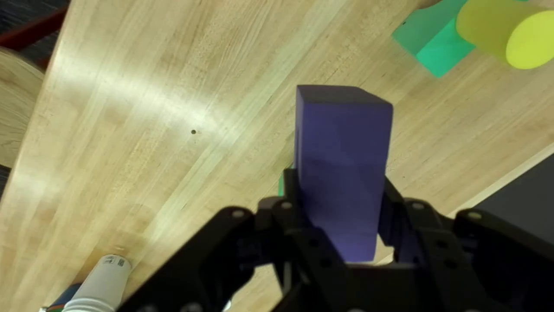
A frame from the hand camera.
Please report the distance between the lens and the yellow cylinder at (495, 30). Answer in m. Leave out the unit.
0.219
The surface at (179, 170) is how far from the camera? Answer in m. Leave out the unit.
0.464
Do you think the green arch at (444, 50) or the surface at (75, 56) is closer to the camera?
green arch at (444, 50)
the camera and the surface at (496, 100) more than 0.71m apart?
No
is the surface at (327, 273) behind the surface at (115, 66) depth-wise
No
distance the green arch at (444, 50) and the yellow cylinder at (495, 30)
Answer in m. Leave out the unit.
0.069
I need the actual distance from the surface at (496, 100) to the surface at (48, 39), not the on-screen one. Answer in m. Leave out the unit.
1.477
